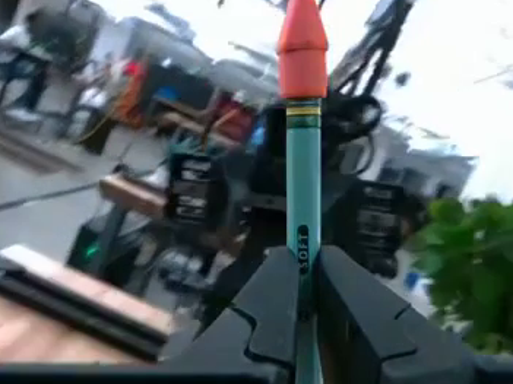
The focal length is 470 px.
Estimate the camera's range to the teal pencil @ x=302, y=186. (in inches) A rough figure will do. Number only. 4
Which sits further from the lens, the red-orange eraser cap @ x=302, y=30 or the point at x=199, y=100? point at x=199, y=100
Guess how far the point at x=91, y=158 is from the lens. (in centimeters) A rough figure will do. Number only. 579
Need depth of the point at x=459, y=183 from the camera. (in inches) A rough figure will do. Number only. 189
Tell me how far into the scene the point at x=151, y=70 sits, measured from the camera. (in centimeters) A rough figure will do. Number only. 553
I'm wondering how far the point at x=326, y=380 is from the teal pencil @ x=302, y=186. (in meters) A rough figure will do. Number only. 0.04
